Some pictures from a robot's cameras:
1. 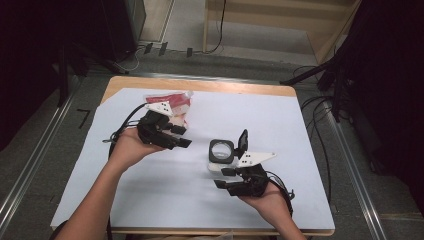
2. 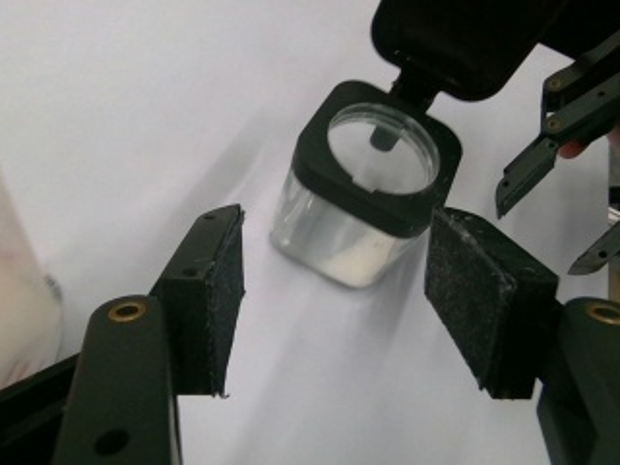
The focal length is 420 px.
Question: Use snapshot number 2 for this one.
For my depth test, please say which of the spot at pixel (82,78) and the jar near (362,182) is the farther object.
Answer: spot at pixel (82,78)

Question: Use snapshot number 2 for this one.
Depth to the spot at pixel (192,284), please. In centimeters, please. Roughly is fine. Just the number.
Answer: 7

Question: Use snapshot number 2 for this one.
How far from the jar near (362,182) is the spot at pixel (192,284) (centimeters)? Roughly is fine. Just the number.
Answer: 13

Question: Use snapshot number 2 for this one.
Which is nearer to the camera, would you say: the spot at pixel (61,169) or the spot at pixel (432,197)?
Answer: spot at pixel (432,197)

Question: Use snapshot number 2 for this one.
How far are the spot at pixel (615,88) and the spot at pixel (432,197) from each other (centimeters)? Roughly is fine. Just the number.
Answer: 10

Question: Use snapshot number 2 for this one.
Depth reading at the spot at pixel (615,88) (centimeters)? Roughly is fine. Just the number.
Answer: 20

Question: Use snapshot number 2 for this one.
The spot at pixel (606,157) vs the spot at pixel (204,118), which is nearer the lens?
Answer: spot at pixel (204,118)

